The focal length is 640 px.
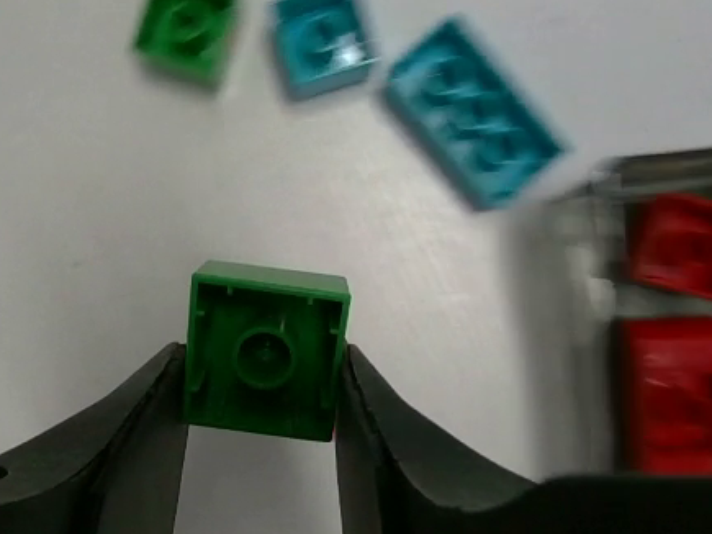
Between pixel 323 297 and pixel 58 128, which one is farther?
pixel 58 128

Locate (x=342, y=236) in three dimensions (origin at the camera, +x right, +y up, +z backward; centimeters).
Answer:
(-0.6, 1.2, -24.9)

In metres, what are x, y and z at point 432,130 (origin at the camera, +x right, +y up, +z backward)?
(0.027, 0.049, -0.235)

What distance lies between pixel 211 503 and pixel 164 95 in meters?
0.161

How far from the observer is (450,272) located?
25.2 centimetres

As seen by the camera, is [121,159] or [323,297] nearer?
[323,297]

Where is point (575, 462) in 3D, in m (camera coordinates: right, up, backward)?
(0.084, -0.076, -0.254)

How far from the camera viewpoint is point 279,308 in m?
0.143

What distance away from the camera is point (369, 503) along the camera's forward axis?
0.083 m

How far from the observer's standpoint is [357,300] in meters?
0.250

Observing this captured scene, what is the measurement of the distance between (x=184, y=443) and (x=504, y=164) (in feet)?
0.494

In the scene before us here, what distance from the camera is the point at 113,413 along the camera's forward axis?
0.315 ft

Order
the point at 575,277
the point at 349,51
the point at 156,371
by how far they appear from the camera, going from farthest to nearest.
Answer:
the point at 575,277 → the point at 349,51 → the point at 156,371

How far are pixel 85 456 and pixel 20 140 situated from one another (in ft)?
0.666

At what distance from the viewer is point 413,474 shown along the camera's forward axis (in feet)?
0.253

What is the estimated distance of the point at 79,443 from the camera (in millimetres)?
84

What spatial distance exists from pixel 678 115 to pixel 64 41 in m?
0.238

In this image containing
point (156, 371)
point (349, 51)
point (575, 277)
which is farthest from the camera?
point (575, 277)

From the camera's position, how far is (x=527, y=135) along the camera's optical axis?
0.768 ft

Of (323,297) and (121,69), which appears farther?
(121,69)

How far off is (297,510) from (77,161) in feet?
0.531

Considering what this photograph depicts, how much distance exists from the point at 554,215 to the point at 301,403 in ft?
0.489

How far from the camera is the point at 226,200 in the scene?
0.246 m
